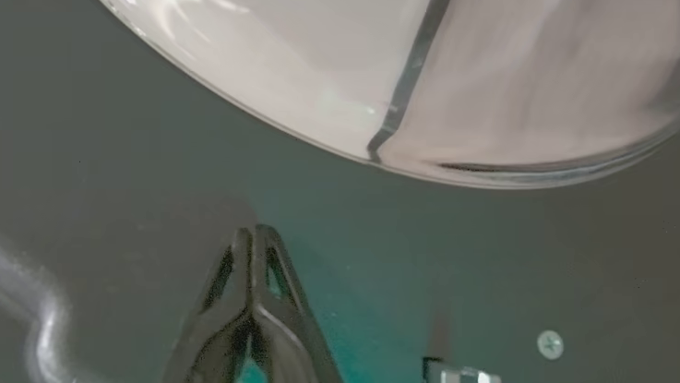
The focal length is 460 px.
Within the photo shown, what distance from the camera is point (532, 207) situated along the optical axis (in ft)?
0.48

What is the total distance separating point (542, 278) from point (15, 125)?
0.14m

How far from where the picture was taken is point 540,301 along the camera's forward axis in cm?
13.7

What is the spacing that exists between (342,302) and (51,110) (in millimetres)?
87

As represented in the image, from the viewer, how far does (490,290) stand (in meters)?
0.13

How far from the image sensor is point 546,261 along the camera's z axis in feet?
0.46

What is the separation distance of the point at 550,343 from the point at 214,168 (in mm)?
102

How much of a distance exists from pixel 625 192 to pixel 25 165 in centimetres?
17.5

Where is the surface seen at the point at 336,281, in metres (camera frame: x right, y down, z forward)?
(-0.001, 0.023, 0.117)

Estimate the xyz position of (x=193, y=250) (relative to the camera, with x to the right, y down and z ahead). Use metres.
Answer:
(-0.035, 0.015, 0.105)

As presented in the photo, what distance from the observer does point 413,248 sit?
0.416 feet

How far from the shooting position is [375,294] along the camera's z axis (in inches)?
4.68

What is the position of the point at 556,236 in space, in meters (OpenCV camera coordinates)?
(0.062, 0.013, 0.146)

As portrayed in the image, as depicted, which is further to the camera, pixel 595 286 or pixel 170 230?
pixel 595 286

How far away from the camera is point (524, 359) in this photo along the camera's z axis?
0.432ft

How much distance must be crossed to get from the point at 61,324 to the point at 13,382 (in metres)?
0.01

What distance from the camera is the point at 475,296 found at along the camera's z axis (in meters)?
0.13

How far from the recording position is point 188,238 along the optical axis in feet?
0.34
